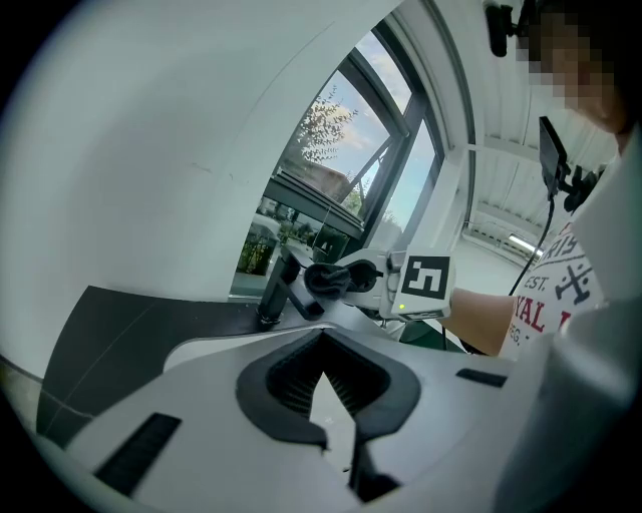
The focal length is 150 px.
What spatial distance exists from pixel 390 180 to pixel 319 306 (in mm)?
1016

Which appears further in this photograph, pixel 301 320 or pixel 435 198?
pixel 435 198

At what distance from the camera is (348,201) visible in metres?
0.904

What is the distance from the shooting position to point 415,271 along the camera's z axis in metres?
0.167

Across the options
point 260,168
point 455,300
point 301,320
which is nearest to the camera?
point 455,300

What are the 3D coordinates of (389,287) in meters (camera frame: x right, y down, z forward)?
(0.094, 0.044, 0.197)

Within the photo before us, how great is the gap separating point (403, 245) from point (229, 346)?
1829 mm

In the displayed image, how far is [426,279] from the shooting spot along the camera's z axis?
153mm

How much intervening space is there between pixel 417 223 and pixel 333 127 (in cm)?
139.4

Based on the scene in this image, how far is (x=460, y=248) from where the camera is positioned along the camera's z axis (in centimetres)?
286.0

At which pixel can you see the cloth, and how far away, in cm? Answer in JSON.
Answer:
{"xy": [326, 279], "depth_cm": 20.8}

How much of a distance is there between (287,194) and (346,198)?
0.414 metres

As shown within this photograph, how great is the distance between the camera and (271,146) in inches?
10.50

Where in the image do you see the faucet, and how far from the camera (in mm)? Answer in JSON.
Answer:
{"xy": [275, 293], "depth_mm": 318}

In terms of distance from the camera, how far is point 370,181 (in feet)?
3.106

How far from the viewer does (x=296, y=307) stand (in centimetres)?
25.6

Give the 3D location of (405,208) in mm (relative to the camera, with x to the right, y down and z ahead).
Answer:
(869, -478, 1414)

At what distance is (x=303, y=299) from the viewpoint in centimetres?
26.9

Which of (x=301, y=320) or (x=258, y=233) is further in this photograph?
(x=258, y=233)
